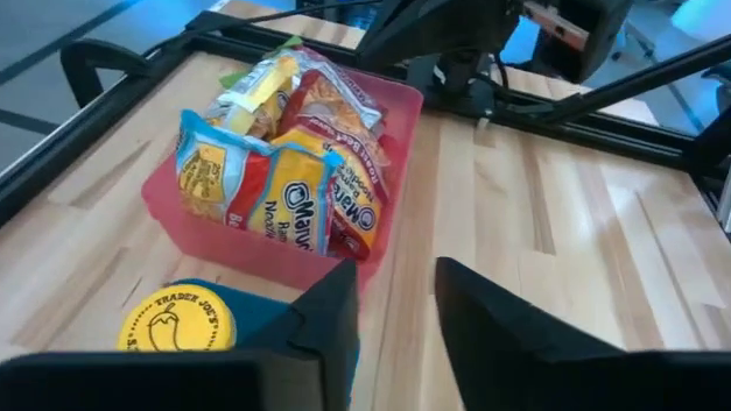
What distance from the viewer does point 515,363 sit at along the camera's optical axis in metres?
0.062

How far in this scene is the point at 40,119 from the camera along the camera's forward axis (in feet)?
5.084

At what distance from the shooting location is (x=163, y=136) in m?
0.409

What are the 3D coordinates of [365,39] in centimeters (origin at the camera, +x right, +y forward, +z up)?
(0.0, 21.3, 9.4)

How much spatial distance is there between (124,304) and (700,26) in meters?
4.326

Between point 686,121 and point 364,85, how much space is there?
277.6cm

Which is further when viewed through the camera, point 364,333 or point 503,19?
point 364,333

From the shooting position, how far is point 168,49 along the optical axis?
0.488m

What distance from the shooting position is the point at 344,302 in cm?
7.7

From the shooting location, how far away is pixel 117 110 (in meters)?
0.409

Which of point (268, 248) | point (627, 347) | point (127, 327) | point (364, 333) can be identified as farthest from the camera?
point (627, 347)

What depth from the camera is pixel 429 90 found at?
0.514 meters

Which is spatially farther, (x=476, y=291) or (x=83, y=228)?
(x=83, y=228)

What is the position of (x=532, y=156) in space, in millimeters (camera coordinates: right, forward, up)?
(219, 494, 64)

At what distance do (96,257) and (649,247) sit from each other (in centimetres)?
54.9

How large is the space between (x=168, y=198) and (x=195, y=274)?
0.223 ft

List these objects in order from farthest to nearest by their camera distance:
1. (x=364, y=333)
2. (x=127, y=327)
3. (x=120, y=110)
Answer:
(x=120, y=110)
(x=364, y=333)
(x=127, y=327)

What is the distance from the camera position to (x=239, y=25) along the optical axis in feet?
1.805

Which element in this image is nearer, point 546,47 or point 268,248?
point 546,47

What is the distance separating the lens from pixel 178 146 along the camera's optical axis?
0.246m

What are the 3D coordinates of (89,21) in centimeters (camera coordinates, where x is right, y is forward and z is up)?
(-151.9, 207.3, 101.2)

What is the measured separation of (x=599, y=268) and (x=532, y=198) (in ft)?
0.337

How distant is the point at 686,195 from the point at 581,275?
25.6 centimetres
